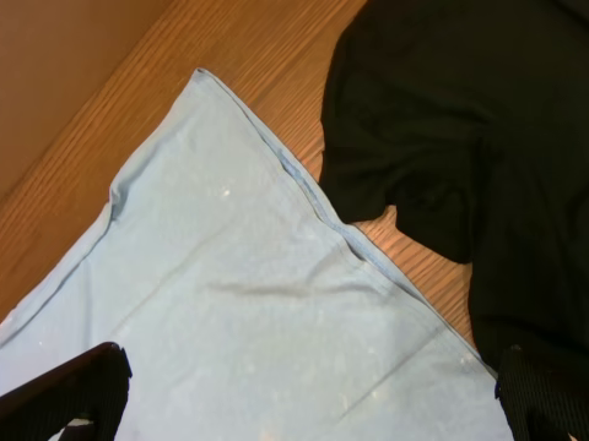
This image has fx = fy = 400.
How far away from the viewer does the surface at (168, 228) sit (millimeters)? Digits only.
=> 449
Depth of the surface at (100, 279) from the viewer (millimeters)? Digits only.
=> 471
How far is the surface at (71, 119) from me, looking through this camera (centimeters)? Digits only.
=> 50.2
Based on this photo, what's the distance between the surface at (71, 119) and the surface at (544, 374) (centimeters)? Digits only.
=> 55.7
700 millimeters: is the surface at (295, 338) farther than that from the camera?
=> no
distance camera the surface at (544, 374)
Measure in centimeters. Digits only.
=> 7.6
